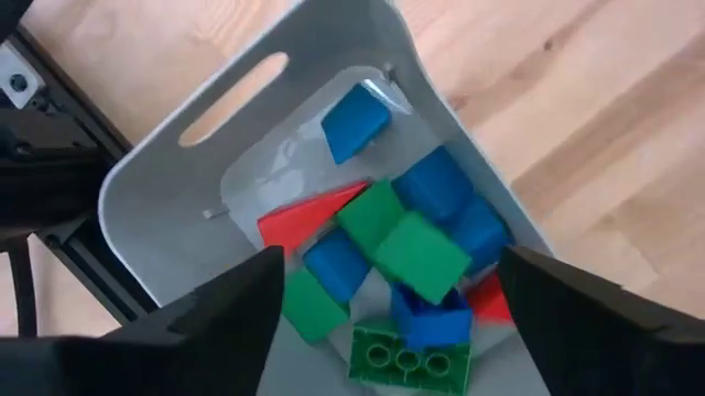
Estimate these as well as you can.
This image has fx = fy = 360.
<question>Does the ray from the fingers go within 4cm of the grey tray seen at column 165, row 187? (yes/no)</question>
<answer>no</answer>
